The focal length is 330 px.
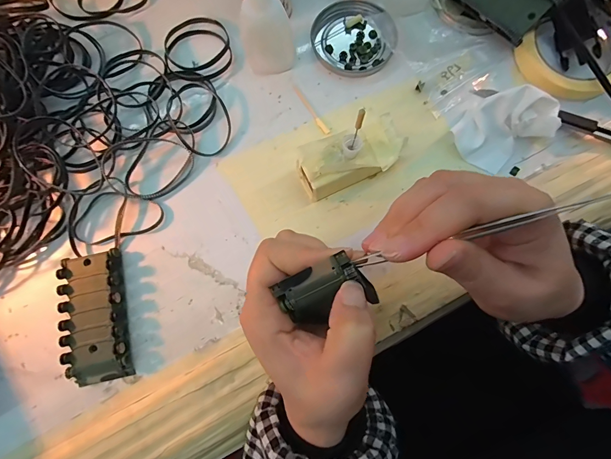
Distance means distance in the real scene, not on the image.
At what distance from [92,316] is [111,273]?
3.4 cm

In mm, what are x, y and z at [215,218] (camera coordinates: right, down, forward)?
(-76, -9, 286)

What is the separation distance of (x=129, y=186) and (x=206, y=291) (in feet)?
0.373

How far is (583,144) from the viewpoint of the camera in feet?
0.938

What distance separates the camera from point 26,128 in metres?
0.276

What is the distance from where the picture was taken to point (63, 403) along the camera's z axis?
25.9 centimetres

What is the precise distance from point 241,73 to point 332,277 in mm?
237

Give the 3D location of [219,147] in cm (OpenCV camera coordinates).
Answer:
(-7.6, -7.2, 29.8)

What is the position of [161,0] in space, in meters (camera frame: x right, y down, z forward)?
(-0.145, -0.231, 0.339)

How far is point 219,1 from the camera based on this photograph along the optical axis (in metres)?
0.336

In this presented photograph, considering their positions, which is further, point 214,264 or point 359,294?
point 214,264

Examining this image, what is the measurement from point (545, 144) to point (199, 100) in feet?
1.034

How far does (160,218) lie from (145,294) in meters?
0.063

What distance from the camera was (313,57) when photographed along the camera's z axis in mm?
313

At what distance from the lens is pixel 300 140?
0.299 meters

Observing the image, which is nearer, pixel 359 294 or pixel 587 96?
pixel 359 294

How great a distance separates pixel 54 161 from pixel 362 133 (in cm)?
25.2

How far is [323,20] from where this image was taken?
31.8cm

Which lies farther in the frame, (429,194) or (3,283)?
(3,283)

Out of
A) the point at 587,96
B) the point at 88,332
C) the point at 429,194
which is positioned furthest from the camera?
the point at 587,96

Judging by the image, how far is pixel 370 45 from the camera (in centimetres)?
31.7

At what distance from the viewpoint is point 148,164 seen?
0.297 meters

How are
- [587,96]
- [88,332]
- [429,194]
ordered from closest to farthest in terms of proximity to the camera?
[429,194] < [88,332] < [587,96]
